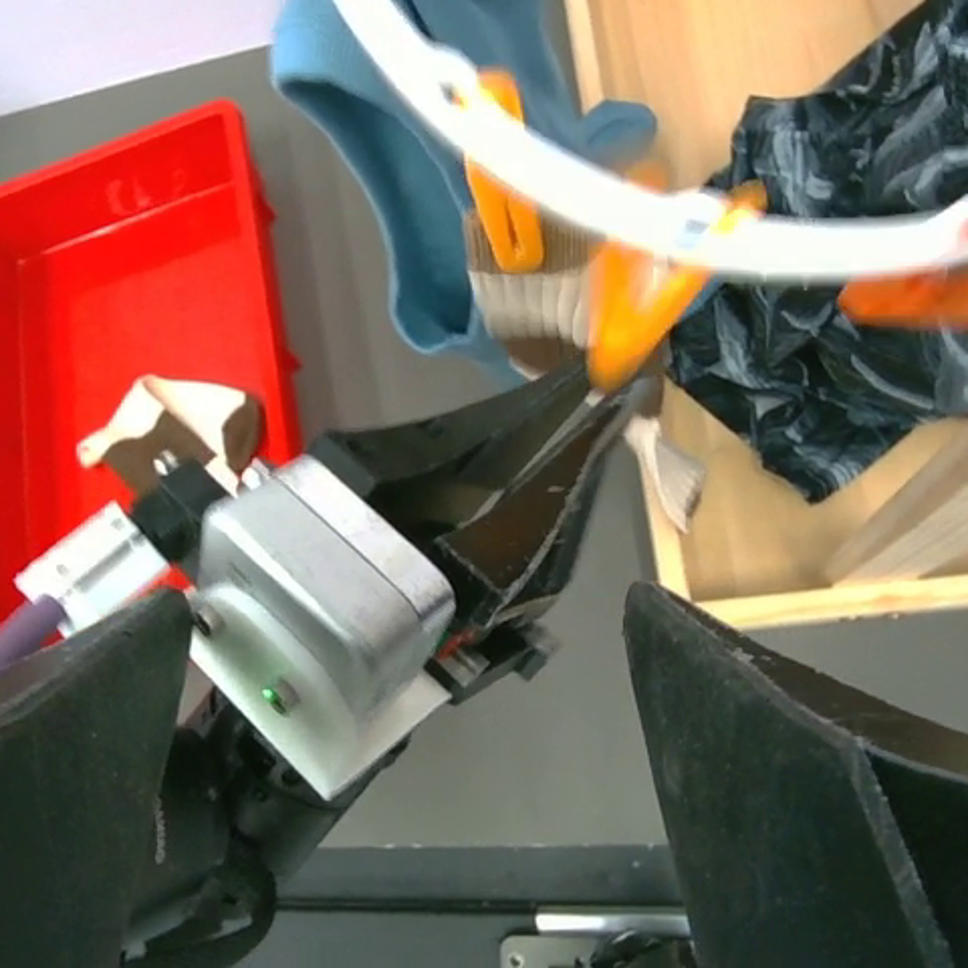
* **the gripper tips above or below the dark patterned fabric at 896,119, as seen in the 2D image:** Below.
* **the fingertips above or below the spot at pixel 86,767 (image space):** Above.
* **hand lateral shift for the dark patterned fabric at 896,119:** Right by 240 mm.
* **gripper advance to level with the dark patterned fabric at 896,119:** 314 mm.
